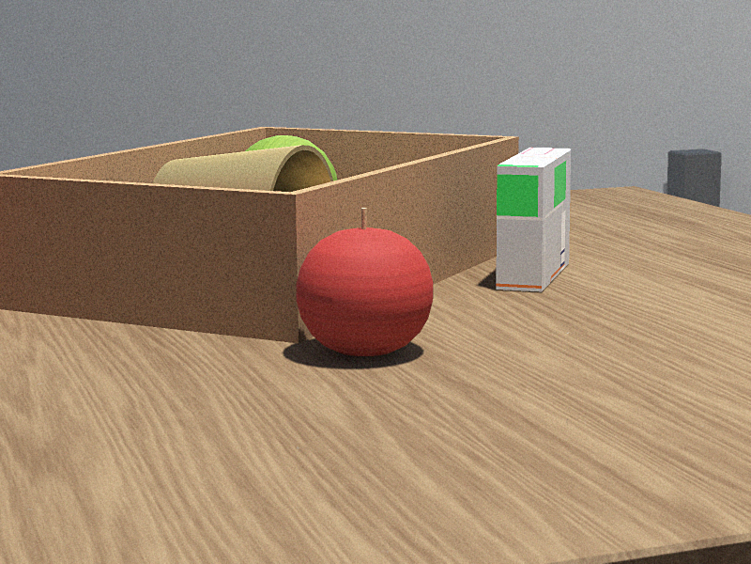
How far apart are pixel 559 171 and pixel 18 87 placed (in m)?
4.448

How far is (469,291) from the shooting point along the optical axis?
0.849 m

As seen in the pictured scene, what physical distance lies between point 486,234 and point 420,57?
10.908ft

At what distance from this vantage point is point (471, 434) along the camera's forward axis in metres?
0.579

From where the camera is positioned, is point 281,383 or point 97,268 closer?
point 281,383

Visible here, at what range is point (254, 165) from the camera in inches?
32.79

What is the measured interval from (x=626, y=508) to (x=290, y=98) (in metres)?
4.042

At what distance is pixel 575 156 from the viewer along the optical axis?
4.002 metres

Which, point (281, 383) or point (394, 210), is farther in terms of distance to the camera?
point (394, 210)

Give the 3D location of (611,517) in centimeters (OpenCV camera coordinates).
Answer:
(7.9, 7.9, 48.8)

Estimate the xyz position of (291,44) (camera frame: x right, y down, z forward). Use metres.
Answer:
(-0.255, -0.720, 4.436)

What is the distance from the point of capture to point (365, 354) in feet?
2.272

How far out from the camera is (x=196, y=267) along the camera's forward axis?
0.749 m

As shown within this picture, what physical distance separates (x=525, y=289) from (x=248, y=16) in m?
3.779

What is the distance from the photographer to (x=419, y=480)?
52.6cm

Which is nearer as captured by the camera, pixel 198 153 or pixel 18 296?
pixel 18 296

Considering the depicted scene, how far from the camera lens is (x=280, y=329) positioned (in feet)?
2.406
